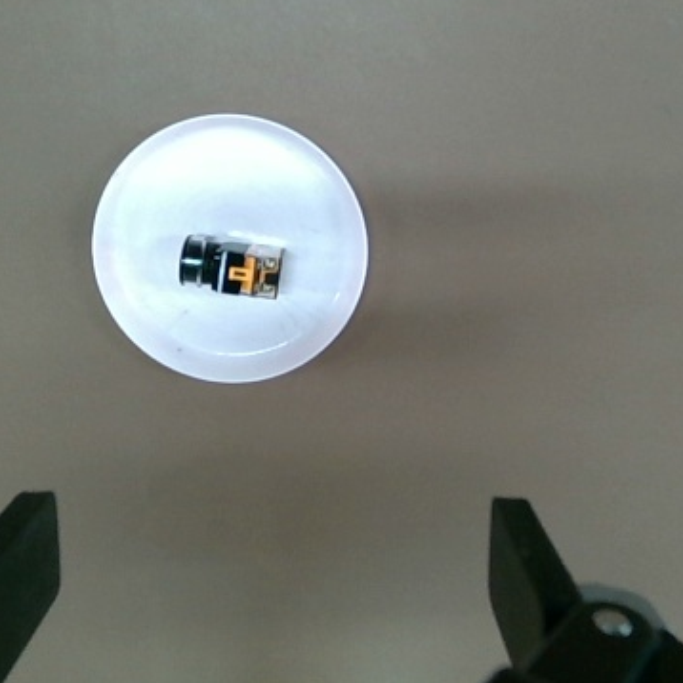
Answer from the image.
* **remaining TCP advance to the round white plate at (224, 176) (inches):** 14
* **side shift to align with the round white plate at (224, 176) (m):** left: 0.06
